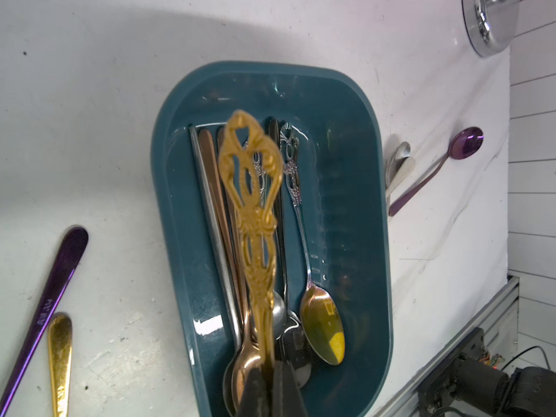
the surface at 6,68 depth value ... 13.6 cm.
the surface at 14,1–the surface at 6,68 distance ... 3.1 cm.
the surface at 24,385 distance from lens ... 14.4 cm.
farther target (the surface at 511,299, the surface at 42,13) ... The surface at 511,299.
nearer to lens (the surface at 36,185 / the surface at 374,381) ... The surface at 36,185.
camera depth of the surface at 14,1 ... 13.8 cm.
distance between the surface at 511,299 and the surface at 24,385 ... 76.8 cm.
